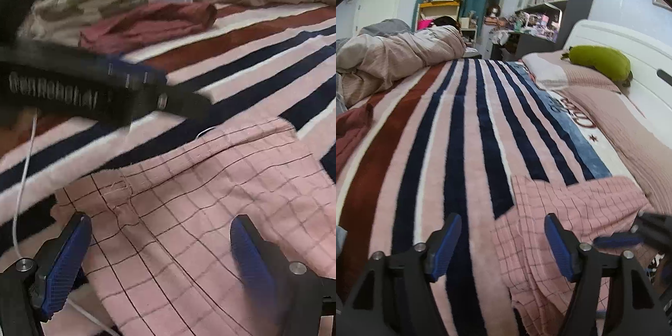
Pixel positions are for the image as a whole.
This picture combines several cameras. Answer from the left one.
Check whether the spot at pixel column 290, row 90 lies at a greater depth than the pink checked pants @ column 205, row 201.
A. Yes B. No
A
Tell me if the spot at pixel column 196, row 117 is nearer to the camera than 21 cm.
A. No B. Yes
B
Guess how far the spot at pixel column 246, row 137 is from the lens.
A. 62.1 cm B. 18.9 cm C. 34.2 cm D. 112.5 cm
B
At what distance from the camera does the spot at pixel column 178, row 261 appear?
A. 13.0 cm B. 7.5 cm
A
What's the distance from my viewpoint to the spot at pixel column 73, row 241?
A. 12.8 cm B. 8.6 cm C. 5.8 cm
B
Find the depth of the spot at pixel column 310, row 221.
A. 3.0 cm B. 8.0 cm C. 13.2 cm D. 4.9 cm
C
